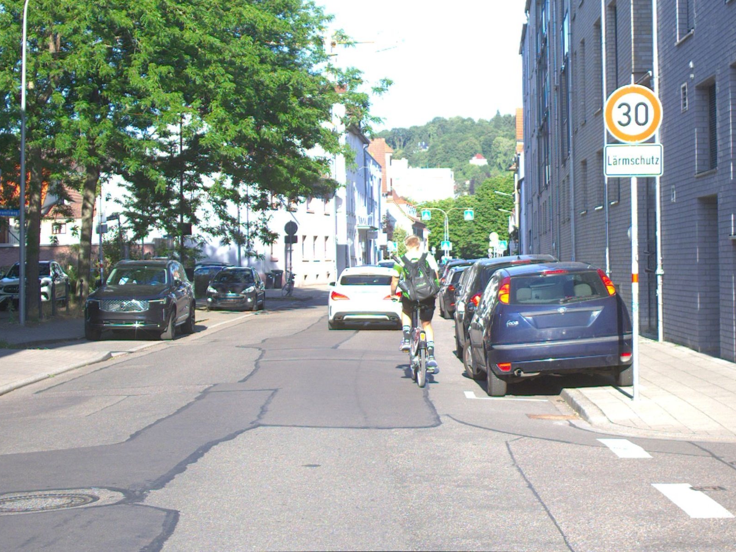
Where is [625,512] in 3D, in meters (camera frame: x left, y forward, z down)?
(-1.48, 9.06, 1.35)

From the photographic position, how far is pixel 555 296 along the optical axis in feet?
56.4

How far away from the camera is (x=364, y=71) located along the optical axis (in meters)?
48.4

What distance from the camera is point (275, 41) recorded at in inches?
1836

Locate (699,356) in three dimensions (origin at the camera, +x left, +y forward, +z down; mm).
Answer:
(-4792, 22722, 1157)

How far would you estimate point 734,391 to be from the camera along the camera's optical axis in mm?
17017

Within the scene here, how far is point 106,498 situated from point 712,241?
15.3 meters

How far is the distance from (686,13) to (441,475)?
15917 mm

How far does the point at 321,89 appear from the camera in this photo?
1834 inches

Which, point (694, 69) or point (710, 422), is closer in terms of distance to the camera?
point (710, 422)

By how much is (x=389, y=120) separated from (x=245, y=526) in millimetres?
39401

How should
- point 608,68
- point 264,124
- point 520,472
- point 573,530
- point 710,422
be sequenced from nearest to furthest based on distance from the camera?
1. point 573,530
2. point 520,472
3. point 710,422
4. point 608,68
5. point 264,124

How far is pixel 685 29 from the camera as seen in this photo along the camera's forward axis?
2503cm

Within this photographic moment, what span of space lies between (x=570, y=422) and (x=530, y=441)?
2.47m

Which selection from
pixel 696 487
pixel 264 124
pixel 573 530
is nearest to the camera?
pixel 573 530

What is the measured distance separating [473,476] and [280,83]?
36523 mm

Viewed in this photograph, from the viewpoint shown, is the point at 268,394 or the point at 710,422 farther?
the point at 268,394

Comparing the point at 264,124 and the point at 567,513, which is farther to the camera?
the point at 264,124

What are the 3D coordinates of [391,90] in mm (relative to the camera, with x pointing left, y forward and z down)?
(-688, 47051, -5500)

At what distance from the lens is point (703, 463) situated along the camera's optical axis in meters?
11.5

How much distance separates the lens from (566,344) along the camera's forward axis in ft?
56.3

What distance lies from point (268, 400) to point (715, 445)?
220 inches

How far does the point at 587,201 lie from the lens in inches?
1616
